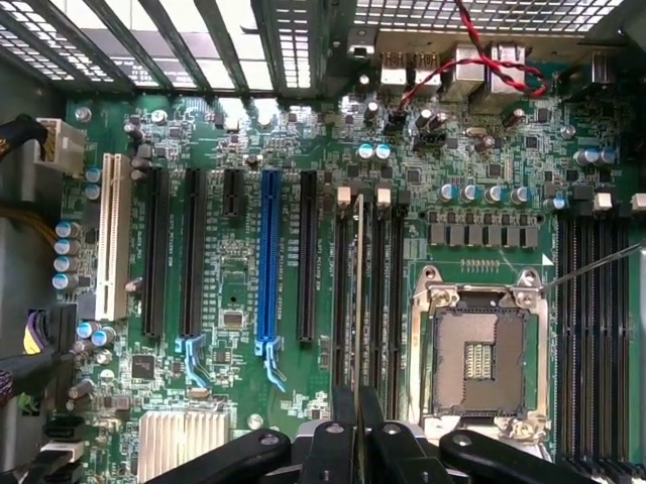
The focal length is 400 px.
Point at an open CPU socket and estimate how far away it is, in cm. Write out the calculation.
Location: (483, 354)
Opposite edges: (410, 353), (547, 357)
Span in the image = sqrt((547 - 410)^2 + (357 - 353)^2) = 137 px
True span: about 7.7 cm
Distance from the camera = focal length * true span / span in the image = 400 * 7.7 / 137 = 22.5 cm
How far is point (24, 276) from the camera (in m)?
0.199
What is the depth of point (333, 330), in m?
0.216
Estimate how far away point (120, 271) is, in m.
0.207
